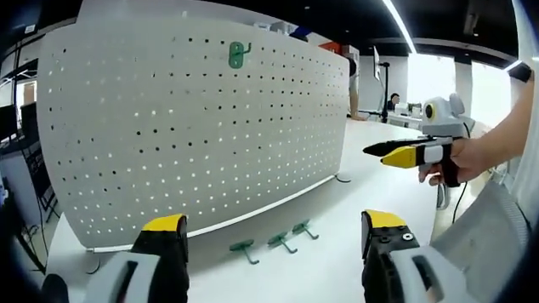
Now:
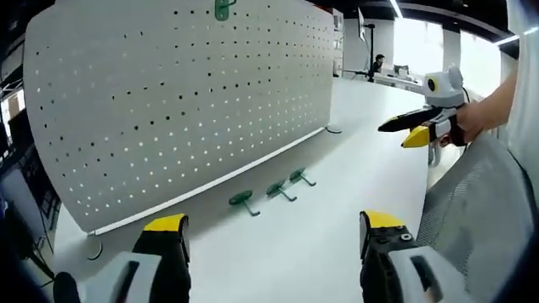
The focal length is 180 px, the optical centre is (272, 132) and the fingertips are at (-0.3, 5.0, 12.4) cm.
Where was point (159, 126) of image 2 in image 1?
[164, 153]
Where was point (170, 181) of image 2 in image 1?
[170, 209]
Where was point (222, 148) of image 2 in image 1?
[227, 183]
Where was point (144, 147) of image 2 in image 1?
[147, 171]
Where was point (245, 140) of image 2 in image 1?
[252, 178]
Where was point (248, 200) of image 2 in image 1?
[248, 248]
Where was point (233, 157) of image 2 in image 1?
[237, 194]
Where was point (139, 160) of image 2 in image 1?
[140, 182]
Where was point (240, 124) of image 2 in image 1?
[247, 161]
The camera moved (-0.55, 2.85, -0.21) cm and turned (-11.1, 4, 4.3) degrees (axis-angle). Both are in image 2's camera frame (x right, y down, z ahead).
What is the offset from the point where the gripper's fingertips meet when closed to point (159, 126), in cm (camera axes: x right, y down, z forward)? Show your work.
Same point in image 1: (164, 153)
Lens distortion: too large to triangulate
Depth by eye: about 22.8 cm
Right of the camera: about -16.7 cm
Down from the camera: about -0.9 cm
Offset = (right, down, depth) - fingertips = (-16.7, -0.9, 22.8) - (-0.3, 5.0, 12.4) = (-16.4, -5.9, 10.4) cm
Would the fingertips close on that exact spot? no
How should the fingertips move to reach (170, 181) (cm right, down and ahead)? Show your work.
Same point in image 1: (170, 209)
Lens distortion: too large to triangulate
Depth by eye: about 26.2 cm
Right of the camera: about -17.3 cm
Down from the camera: about 8.4 cm
Offset = (right, down, depth) - fingertips = (-17.3, 8.4, 26.2) - (-0.3, 5.0, 12.4) = (-17.0, 3.4, 13.8) cm
Would the fingertips close on that exact spot? no
